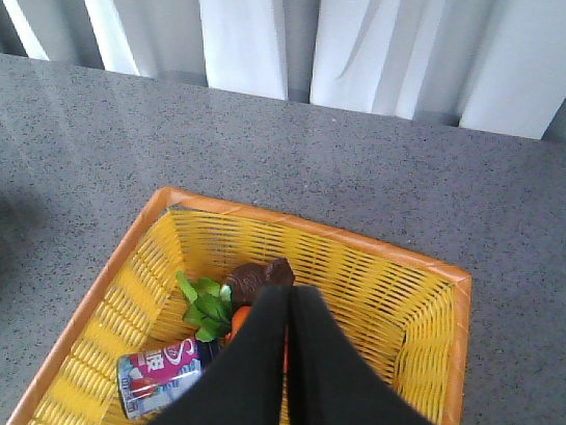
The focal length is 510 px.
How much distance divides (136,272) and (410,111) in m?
0.366

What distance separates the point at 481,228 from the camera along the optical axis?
1.737ft

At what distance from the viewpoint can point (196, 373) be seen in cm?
39.1

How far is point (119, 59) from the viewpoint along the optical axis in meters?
0.635

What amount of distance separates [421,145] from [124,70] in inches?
14.98

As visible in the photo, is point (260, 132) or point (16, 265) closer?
point (16, 265)

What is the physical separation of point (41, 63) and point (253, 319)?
2.165 ft

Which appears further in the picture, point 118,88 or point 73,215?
point 118,88

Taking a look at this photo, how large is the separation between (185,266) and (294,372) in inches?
15.61

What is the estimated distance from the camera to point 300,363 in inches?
3.31

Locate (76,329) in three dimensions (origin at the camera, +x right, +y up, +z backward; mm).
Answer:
(-153, -87, -385)

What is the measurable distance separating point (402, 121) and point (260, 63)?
18.1 cm

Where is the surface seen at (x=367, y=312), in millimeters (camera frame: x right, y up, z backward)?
(76, -90, -466)

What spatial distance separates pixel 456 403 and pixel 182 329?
230 mm

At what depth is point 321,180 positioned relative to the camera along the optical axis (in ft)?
1.831

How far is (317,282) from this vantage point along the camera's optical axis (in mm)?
471

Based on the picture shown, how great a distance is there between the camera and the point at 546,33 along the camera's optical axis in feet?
1.583

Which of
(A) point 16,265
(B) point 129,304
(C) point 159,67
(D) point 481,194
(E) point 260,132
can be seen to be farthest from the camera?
(C) point 159,67

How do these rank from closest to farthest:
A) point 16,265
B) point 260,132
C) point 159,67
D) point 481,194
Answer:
point 16,265 → point 481,194 → point 260,132 → point 159,67

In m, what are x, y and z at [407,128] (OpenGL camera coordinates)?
(0.148, 0.100, -0.602)

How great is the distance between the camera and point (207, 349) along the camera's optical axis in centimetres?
40.0

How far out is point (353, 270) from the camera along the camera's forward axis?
45.5 centimetres

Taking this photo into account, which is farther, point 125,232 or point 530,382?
point 125,232
